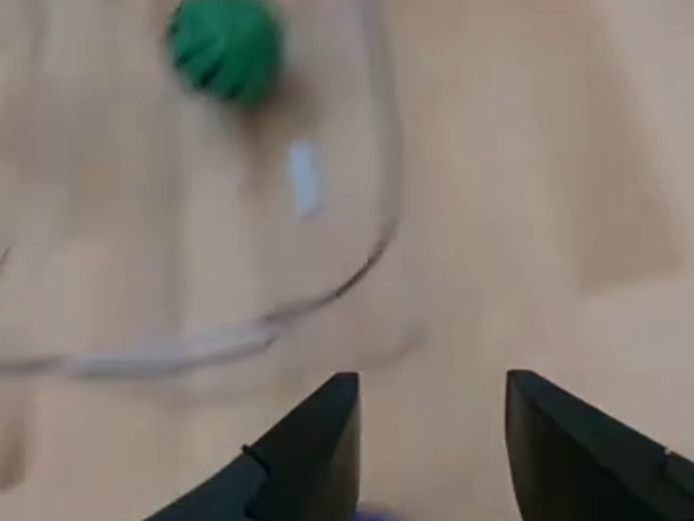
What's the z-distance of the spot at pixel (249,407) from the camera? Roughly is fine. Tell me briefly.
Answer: 29 centimetres from the camera.
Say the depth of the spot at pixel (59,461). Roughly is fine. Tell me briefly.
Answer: About 31 centimetres.
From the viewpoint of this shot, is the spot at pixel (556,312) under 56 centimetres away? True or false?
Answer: True.
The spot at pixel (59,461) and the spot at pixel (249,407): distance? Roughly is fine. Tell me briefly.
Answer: Close to 10 centimetres.
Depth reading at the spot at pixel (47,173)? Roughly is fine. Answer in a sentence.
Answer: The camera is 40 centimetres from the spot at pixel (47,173).
